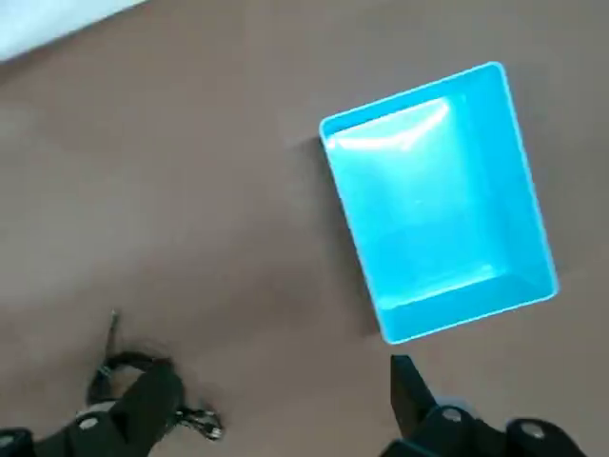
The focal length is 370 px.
Estimate how far from the lens the blue box near column 457, row 318 is. (in cm) Digits only.
=> 52.2
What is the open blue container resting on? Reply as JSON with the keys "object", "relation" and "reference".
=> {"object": "blue container", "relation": "on", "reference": "brown surface"}
Need depth of pixel column 461, row 175 from the camera. (in cm) Digits only.
=> 57.0
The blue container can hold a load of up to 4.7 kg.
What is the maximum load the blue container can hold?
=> The blue container can hold up to 4.7 kg.
Find the distance between pixel column 254, row 376 and the camera. (in cm) Digits only.
=> 62.9
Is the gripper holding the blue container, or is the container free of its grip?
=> Free of its grip
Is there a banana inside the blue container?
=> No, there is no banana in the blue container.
